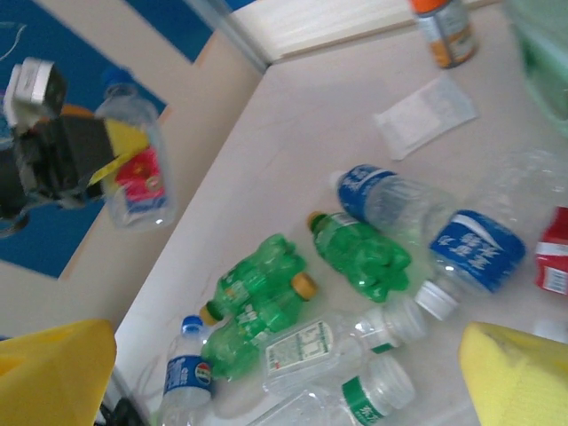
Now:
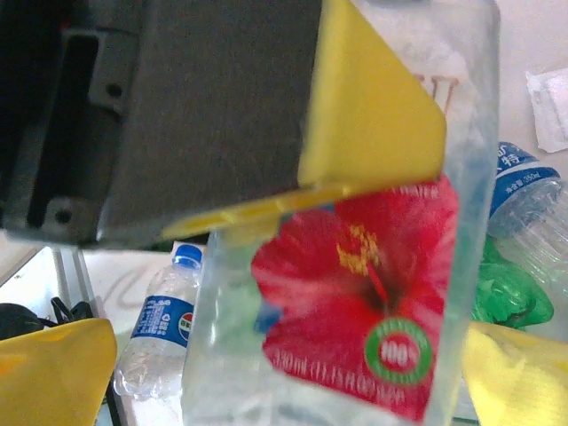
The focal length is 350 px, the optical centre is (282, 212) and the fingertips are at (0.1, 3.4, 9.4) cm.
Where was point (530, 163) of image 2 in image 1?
[374, 172]
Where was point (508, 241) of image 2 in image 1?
[375, 222]
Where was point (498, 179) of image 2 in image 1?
[358, 188]
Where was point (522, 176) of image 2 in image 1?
[369, 182]
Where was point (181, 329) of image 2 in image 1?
[198, 376]
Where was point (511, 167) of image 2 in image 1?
[363, 178]
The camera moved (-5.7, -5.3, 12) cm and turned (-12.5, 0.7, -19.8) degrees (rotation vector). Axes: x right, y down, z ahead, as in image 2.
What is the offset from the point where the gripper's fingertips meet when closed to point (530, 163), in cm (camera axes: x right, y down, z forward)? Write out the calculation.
Same point in image 1: (374, 172)
Lens distortion: small
Corrected for the turn = (374, 172) rotated by (12.5, -0.7, 19.8) degrees = (395, 128)
Shift in x = 395 - 530 = -135 px
Pixels from centre = 395 - 282 = 113 px
Depth = (focal length * move right - pixels from centre * move ahead) / shift = (350 * (-5.7) - 113 * 12) / (-135) = (-1995 - 1356) / (-135) = -3351 / (-135) = 24.8 cm
Right of the camera ~ 17.8 cm
Down from the camera ~ -3.6 cm
From the fingertips = (right, down, depth) - fingertips = (17.8, -3.6, 24.8) - (0.1, 3.4, 9.4) = (17.7, -7.0, 15.4) cm
Between the fingers? no
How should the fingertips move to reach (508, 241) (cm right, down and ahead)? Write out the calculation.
Same point in image 1: (375, 222)
Lens distortion: small
Corrected for the turn = (375, 222) rotated by (12.5, -0.7, 19.8) degrees = (375, 177)
Shift in x = 375 - 508 = -133 px
Pixels from centre = 375 - 282 = 93 px
Depth = (focal length * move right - pixels from centre * move ahead) / shift = (350 * (-5.7) - 93 * 12) / (-133) = (-1995 - 1116) / (-133) = -3111 / (-133) = 23.4 cm
Right of the camera ~ 15.3 cm
Down from the camera ~ 2.0 cm
From the fingertips = (right, down, depth) - fingertips = (15.3, 2.0, 23.4) - (0.1, 3.4, 9.4) = (15.2, -1.4, 14.0) cm
Between the fingers? no
